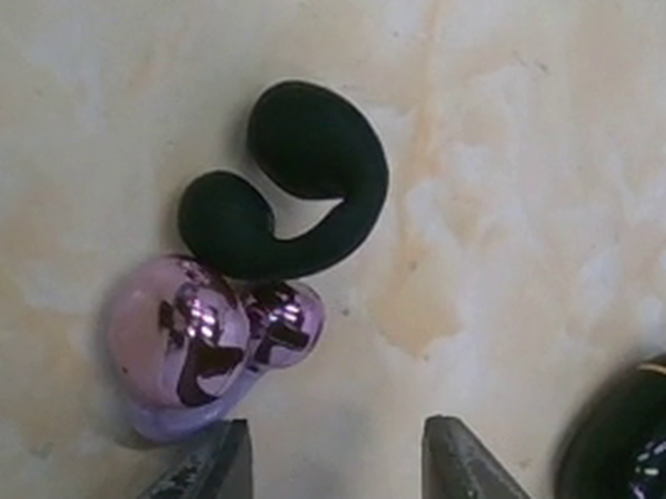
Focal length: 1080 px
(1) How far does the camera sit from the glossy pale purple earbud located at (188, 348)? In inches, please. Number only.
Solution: 5.3
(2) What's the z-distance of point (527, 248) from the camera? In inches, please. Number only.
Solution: 7.1
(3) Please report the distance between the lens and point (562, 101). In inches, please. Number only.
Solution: 7.0
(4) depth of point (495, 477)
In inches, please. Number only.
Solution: 4.8
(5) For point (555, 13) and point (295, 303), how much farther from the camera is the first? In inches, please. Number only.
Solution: 1.2
